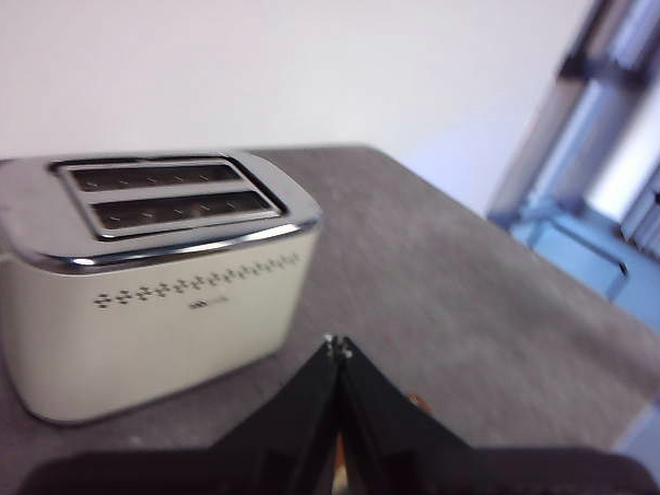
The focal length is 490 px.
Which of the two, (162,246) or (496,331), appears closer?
(162,246)

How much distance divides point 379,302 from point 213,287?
12.85 inches

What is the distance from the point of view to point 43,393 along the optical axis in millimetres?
376

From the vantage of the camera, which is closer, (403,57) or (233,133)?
(233,133)

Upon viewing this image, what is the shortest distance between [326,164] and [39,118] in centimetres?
49.5

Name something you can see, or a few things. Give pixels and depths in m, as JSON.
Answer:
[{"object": "toaster", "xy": [145, 275], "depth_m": 0.345}]

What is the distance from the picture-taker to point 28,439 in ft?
1.292

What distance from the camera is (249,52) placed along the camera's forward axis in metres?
0.860

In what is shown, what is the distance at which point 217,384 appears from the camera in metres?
0.484

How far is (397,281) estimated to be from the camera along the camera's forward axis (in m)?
0.723

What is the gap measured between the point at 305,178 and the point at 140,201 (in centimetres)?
55.3

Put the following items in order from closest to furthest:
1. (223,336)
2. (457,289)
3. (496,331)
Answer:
1. (223,336)
2. (496,331)
3. (457,289)

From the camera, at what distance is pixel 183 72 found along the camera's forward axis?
2.653ft

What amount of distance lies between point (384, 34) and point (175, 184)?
70.8cm

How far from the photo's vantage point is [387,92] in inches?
43.50

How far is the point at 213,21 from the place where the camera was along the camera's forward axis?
31.07 inches

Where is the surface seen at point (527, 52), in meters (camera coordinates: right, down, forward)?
(0.525, -0.518, 1.327)

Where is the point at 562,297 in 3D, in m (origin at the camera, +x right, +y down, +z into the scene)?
(0.379, 0.082, 0.807)
